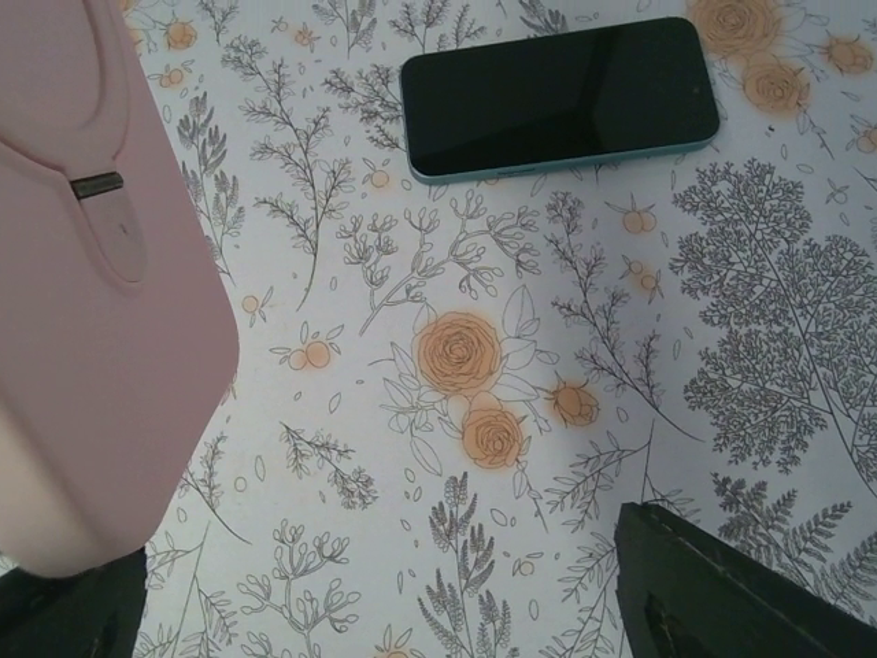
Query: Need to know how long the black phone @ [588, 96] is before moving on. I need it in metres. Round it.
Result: Looks like 0.15m.
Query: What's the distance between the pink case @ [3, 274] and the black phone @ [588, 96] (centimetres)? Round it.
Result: Estimated: 28cm.
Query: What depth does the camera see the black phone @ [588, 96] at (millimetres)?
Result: The black phone @ [588, 96] sits about 284mm away.
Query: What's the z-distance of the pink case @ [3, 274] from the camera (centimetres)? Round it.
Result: Around 7cm.
